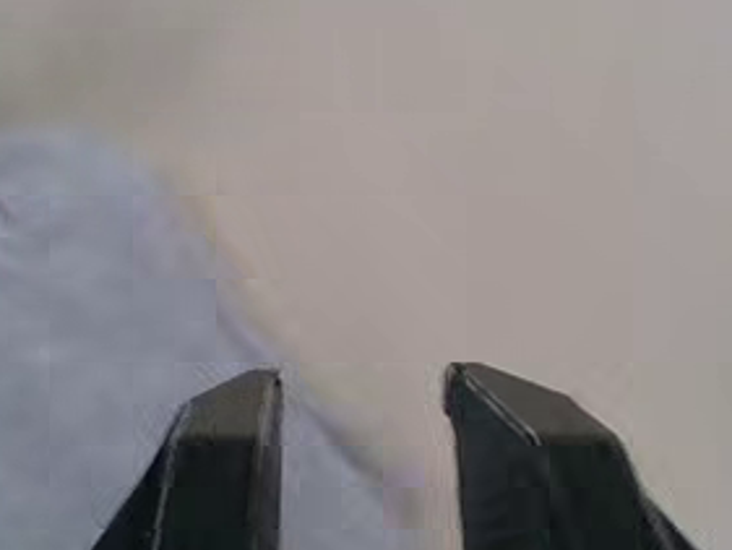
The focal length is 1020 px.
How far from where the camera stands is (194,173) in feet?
0.774

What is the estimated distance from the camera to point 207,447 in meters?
0.076

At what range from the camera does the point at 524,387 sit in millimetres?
94

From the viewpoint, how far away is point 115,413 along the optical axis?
0.178m

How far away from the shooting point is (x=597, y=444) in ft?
0.252

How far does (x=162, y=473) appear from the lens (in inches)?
3.03
